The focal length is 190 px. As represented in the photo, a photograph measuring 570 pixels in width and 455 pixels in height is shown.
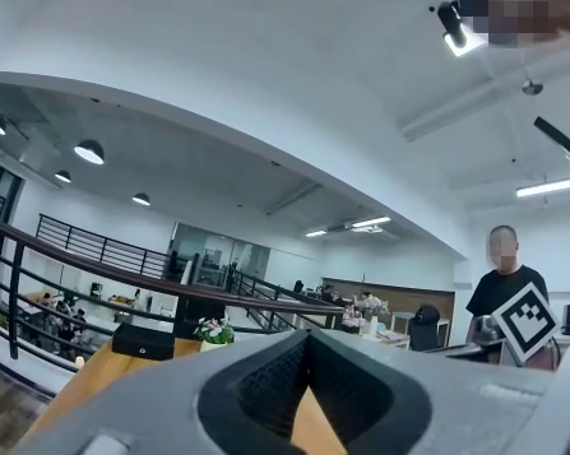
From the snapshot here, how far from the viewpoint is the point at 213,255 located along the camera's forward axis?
652.9 centimetres

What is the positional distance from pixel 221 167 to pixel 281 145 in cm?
375.3

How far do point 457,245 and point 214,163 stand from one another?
223.30 inches

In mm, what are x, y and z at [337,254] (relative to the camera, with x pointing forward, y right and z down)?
(6746, 1876, 968)

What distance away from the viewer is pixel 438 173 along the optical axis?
280.5cm

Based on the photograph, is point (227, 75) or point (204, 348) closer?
point (204, 348)

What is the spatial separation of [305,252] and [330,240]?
1.155m

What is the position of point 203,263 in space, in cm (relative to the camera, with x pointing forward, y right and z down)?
(636.2, -278.3, 118.5)

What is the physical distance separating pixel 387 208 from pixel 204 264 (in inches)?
236.95

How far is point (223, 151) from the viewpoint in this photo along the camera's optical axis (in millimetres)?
4131

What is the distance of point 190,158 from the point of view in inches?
181.19

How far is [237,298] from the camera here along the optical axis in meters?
1.301

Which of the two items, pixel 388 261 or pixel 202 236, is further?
pixel 202 236

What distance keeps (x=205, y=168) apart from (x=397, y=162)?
456.3 centimetres

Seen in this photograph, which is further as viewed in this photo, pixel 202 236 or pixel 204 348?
pixel 202 236

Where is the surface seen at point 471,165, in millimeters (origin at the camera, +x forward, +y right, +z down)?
(2421, 3216, -1167)

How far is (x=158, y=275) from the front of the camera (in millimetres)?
5909

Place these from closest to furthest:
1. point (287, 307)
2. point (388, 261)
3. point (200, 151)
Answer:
point (287, 307) < point (200, 151) < point (388, 261)

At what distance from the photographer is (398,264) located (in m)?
4.768

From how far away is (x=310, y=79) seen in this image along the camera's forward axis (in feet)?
6.057

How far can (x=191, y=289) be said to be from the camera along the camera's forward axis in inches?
48.23

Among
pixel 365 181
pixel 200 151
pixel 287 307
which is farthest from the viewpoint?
pixel 200 151

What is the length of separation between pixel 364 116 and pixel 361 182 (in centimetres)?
98.8
